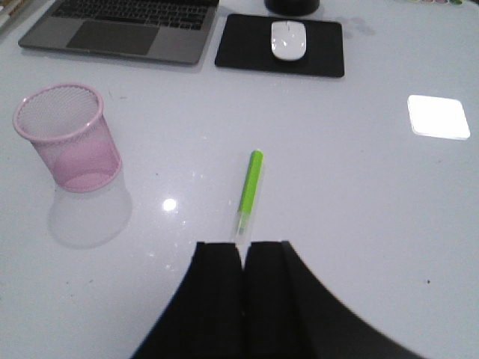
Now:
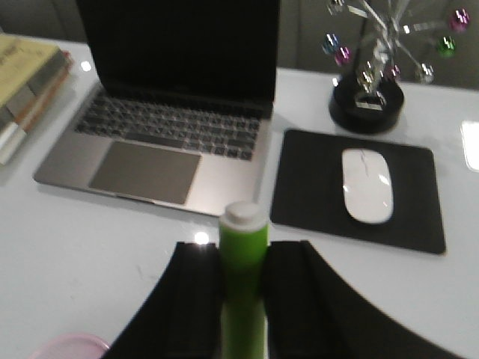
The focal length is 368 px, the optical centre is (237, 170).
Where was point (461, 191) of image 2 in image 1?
[360, 45]
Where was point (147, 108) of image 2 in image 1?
[113, 1]
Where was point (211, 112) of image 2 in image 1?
[168, 3]
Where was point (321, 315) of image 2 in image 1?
on the gripper
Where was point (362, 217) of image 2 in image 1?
[283, 56]
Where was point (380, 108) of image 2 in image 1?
out of view
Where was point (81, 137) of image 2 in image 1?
[58, 19]
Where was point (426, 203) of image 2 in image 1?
[334, 52]
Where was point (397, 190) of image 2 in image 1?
[312, 46]
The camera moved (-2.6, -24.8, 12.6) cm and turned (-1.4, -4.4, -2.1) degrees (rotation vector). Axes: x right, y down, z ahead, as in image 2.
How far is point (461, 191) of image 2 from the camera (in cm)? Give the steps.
Match in image 1: (360, 45)
Lens distortion: small
Without the rotation = (360, 45) rotated by (1.4, 4.4, 2.1) degrees = (398, 36)
Disparity in y = 36 - 191 = -155 px
Pixels from centre = 36 - 170 = -134 px
Depth = (focal length × move down - pixels from centre × move ahead) / disparity = (368 × (-24.8) - (-134) × 12.6) / (-155) = (-9126.4 - (-1688.4)) / (-155) = -7438 / (-155) = 48.0 cm
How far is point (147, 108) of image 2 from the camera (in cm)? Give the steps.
Match in image 1: (113, 1)
Lens distortion: small
Without the rotation = (113, 1) rotated by (1.4, 4.4, 2.1) degrees = (149, -10)
Disparity in y = -10 - 108 = -118 px
Pixels from centre = -10 - 170 = -180 px
Depth = (focal length × move down - pixels from centre × move ahead) / disparity = (368 × (-24.8) - (-180) × 12.6) / (-118) = (-9126.4 - (-2268)) / (-118) = -6858.4 / (-118) = 58.1 cm
